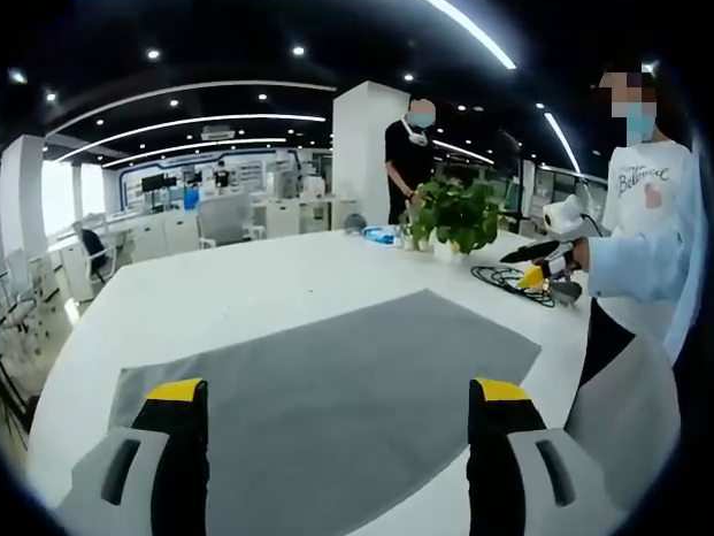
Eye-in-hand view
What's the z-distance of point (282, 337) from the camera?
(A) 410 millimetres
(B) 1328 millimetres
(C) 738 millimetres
A
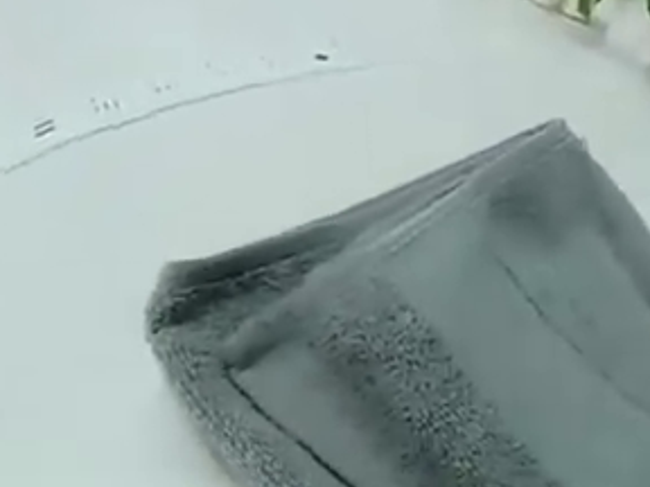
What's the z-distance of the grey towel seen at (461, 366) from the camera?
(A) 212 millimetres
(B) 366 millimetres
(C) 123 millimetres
C
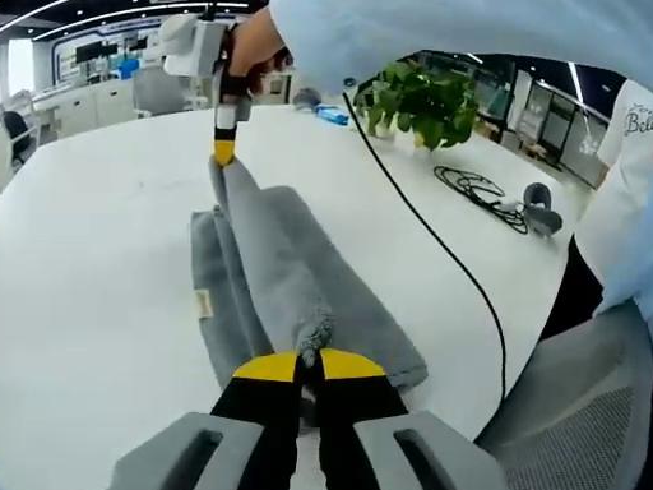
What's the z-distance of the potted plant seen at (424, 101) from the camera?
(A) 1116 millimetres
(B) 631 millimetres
B
